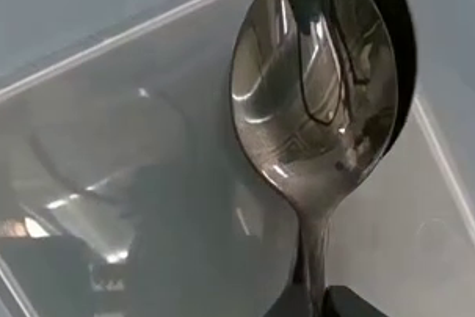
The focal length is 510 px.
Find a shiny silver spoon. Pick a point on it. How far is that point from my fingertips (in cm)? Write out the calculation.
Where the fingertips would meet: pixel (328, 312), depth ≈ 10.9 cm
Shiny silver spoon: pixel (315, 66), depth ≈ 10.2 cm
Ahead = object depth - fingertip depth = 10.2 - 10.9 = -0.7 cm
Right of the fingertips ≈ -0.3 cm
Down from the fingertips ≈ -5.0 cm
Total distance = √(ahead² + right² + down²) = √((-0.7)² + (-0.3)² + (-5.0)²) = 5.1 cm
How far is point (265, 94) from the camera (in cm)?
10.4
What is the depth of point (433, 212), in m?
0.149
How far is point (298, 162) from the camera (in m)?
0.105
